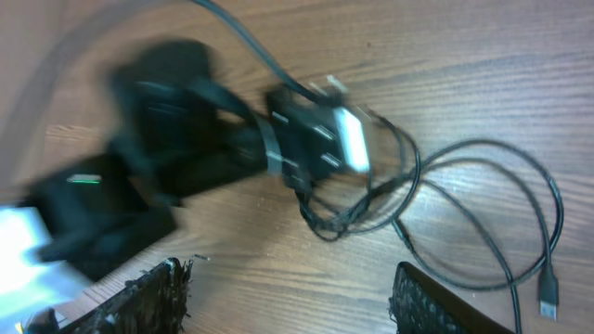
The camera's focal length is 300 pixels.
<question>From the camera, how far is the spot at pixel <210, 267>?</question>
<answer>489 millimetres</answer>
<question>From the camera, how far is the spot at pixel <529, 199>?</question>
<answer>301 millimetres</answer>
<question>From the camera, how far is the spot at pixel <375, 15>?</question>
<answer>395 millimetres</answer>
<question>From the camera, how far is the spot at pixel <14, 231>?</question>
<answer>183 millimetres</answer>
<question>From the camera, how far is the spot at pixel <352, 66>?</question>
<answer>404 millimetres</answer>
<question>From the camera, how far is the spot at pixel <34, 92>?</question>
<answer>777 millimetres</answer>
